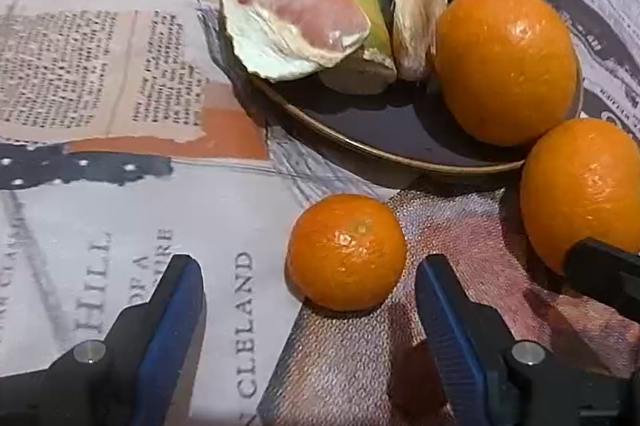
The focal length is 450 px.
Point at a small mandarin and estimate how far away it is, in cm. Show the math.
Position in the image: (345, 251)
Edges: (338, 313), (355, 194)
Apparent size = √((355 - 338)² + (313 - 194)²) = 120 px
Actual size ≈ 3.7 cm
Depth = focal length × actual size / apparent size = 450 × 3.7 / 120 = 13.9 cm
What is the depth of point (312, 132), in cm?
18.3
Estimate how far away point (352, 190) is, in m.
0.17
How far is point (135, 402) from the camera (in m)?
0.07
